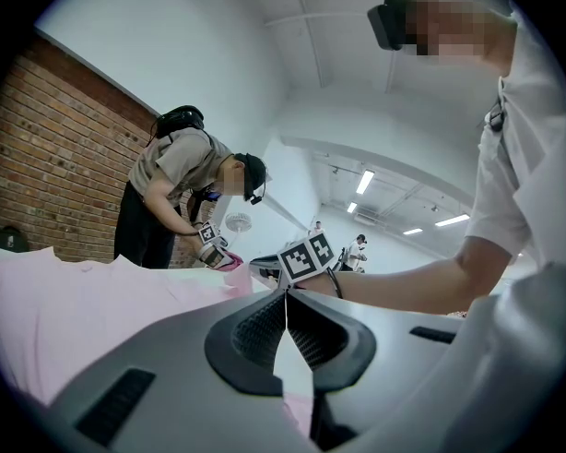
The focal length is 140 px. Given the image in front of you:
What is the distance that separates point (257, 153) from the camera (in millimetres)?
1490

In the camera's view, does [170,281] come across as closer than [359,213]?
Yes

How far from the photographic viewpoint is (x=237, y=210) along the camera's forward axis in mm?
1672

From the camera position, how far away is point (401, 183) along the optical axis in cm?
259.4

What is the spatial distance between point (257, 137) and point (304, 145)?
594mm

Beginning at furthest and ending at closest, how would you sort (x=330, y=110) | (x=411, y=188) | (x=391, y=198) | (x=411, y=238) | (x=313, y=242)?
(x=411, y=238)
(x=391, y=198)
(x=411, y=188)
(x=330, y=110)
(x=313, y=242)

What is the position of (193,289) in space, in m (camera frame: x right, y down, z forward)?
(-0.268, 0.188, 0.356)

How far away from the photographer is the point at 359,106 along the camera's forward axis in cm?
126.0

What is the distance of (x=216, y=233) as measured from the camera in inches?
21.05

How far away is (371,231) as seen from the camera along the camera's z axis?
478.9cm

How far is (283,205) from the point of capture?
2935 millimetres

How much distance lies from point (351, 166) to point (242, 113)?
277.4cm

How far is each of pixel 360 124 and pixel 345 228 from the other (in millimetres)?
4378

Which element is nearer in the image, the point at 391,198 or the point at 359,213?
the point at 391,198

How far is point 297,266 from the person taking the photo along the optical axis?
0.236 meters

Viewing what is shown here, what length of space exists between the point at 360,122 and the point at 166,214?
1943 mm

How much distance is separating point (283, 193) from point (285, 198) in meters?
0.202

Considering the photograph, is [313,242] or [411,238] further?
[411,238]

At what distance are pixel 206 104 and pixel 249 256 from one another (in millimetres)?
2521

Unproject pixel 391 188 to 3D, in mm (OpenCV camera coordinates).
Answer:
(2805, -969, 2992)

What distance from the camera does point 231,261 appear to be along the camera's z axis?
57.0cm

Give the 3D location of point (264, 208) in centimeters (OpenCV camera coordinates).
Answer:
(-35.9, -33.3, 260.9)

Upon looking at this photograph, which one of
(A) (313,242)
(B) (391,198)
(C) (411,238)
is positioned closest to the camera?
(A) (313,242)
